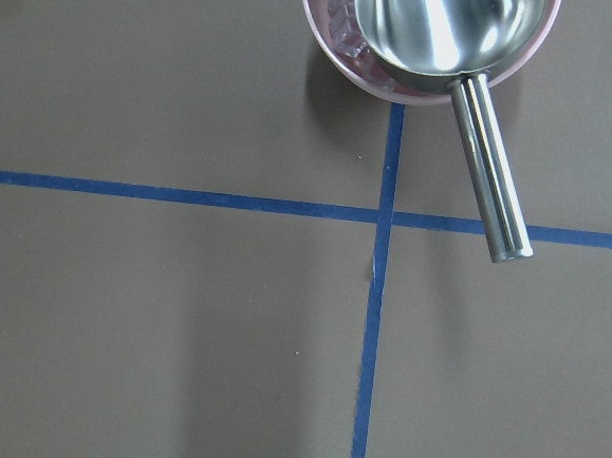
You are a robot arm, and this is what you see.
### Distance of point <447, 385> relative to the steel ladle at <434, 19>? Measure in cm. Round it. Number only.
24

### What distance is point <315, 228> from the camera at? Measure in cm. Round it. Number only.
35

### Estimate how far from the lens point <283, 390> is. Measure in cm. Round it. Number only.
35

